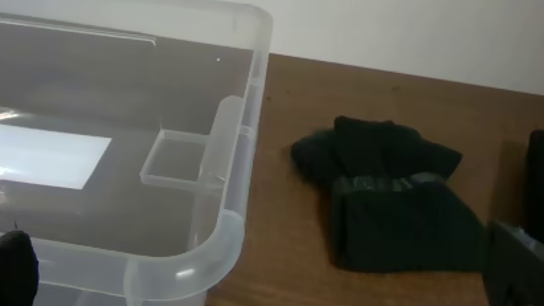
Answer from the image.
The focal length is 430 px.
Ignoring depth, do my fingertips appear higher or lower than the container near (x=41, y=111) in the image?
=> The fingertips are lower in the image.
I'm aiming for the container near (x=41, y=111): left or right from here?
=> Left, that's it.
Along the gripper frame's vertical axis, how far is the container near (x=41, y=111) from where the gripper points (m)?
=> It's 0.117m down.
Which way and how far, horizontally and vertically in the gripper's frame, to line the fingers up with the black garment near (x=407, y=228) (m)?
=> Move 0.120m to the right and 0.144m down.
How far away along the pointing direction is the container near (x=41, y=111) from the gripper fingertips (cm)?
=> 30.3cm or so.
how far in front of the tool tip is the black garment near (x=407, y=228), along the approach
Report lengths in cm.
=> The black garment near (x=407, y=228): 17.1cm.
